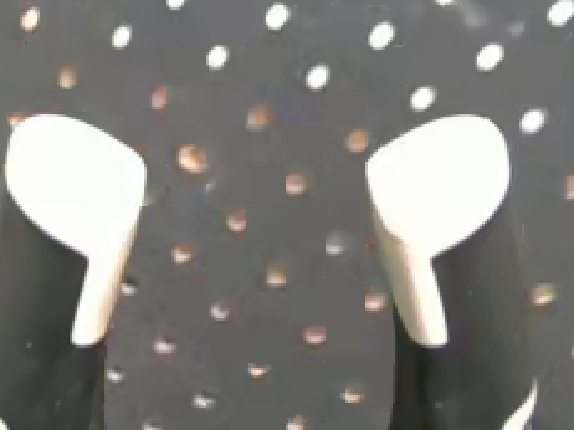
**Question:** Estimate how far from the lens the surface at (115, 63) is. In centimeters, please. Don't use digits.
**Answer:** Twenty-one centimetres.

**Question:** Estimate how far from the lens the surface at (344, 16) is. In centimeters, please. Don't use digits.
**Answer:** Twenty centimetres.

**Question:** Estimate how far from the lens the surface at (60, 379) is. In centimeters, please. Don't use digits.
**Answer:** Eight centimetres.

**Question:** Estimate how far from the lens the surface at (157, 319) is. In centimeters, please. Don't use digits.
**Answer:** Twenty-two centimetres.

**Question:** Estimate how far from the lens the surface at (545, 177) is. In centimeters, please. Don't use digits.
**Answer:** Twenty centimetres.

